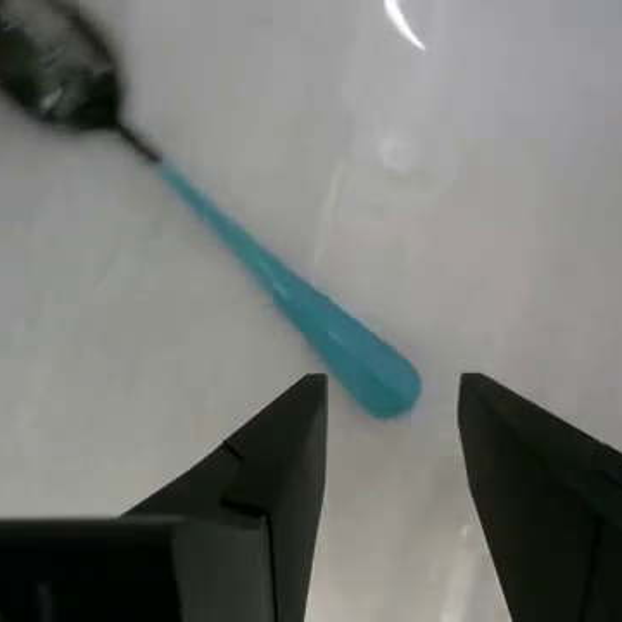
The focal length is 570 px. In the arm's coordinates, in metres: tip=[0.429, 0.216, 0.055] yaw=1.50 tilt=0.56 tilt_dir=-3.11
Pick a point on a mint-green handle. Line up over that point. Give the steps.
Mint-green handle: pixel (377, 374)
Going straight down, the gripper lands at: (404, 413)
Error right in the picture ~ -0.008 m
Error up in the picture ~ 0.010 m
Picture right, in the arm's axes = (cos(yaw), sin(yaw)) = (cos(1.50), sin(1.50)) = (0.071, 0.997)
Picture up, in the arm's axes = (-sin(yaw), cos(yaw)) = (-0.997, 0.071)
Move = error right * picture right + error up * picture up = -0.008 * (0.071, 0.997) + 0.010 * (-0.997, 0.071) = (-0.011, -0.007) m
New position = tip + move = (0.429, 0.216) + (-0.011, -0.007) = (0.418, 0.209) m
Length of the move = sqrt((-0.011)**2 + (-0.007)**2) = 0.013 m
Lined up before moving (within 0.02 m)? 0.013 < 0.02, so yes
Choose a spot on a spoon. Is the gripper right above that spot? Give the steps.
Spoon: pixel (38, 44)
Going straight down, the gripper lands at: (404, 413)
Error right in the picture ~ -0.101 m
Error up in the picture ~ 0.101 m
Picture right, in the arm's axes = (cos(yaw), sin(yaw)) = (cos(1.50), sin(1.50)) = (0.071, 0.997)
Picture up, in the arm's axes = (-sin(yaw), cos(yaw)) = (-0.997, 0.071)
Move = error right * picture right + error up * picture up = -0.101 * (0.071, 0.997) + 0.101 * (-0.997, 0.071) = (-0.108, -0.094) m
New position = tip + move = (0.429, 0.216) + (-0.108, -0.094) = (0.321, 0.122) m
Length of the move = sqrt((-0.108)**2 + (-0.094)**2) = 0.143 m
Lined up (within 0.02 m)? 0.143 >= 0.02, so no
